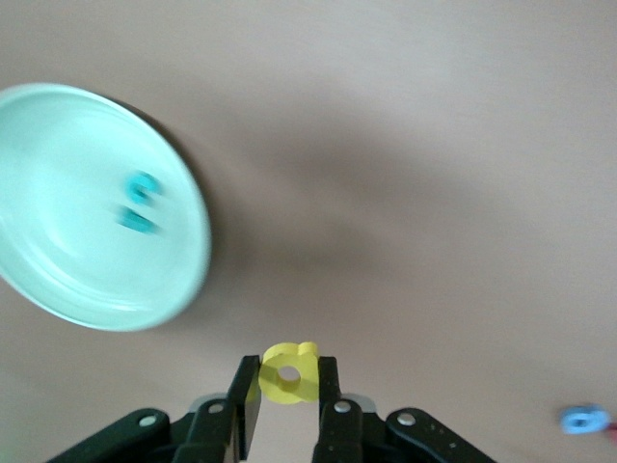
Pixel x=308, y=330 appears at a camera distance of 33.1 centimeters.
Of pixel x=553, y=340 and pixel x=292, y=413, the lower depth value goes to pixel x=553, y=340.
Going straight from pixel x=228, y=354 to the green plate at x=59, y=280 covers 16.4 centimeters.
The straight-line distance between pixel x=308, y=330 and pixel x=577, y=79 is 26.9 centimeters.
